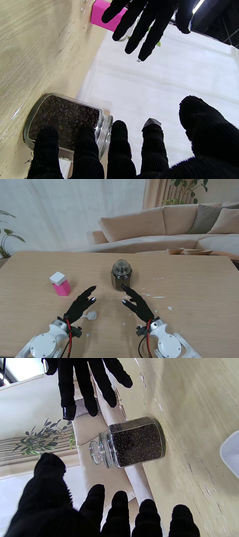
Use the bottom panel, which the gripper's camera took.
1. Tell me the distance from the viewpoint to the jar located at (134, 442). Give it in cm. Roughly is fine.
Roughly 31 centimetres.
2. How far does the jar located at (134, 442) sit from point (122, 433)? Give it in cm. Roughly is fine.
~3 centimetres
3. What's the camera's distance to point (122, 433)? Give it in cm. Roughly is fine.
The camera is 31 centimetres from point (122, 433).
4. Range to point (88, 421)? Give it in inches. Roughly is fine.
Around 34 inches.
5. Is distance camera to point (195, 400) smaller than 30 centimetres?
Yes
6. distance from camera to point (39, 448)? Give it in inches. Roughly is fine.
About 30 inches from the camera.
